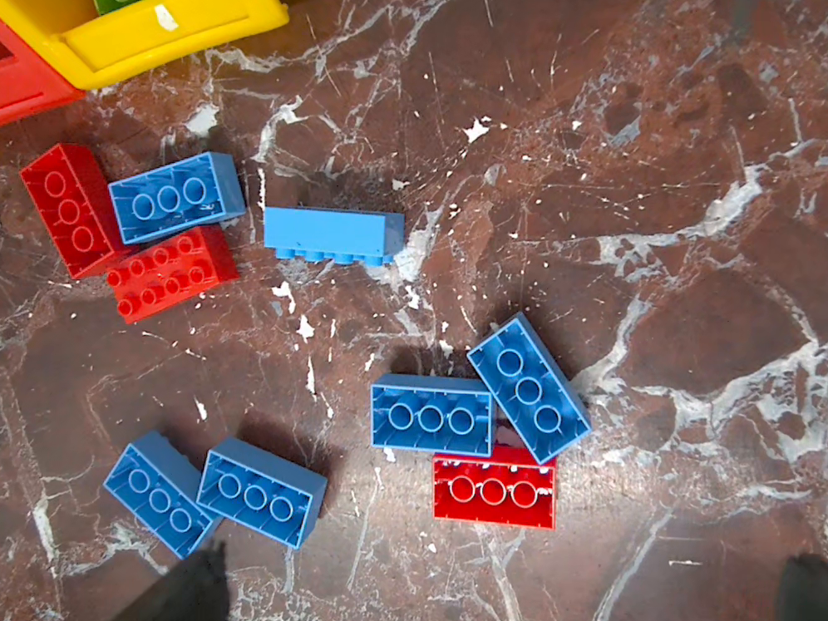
Which side of the photo is the blue brick at column 151, row 480 not on, right or left?
Answer: right
If the box drawn around the side-lying lego at column 428, row 411 is expanded until it covers the blue brick at column 151, row 480 too, which vertical edge of the box stays where it was, the left or right one?
Answer: right
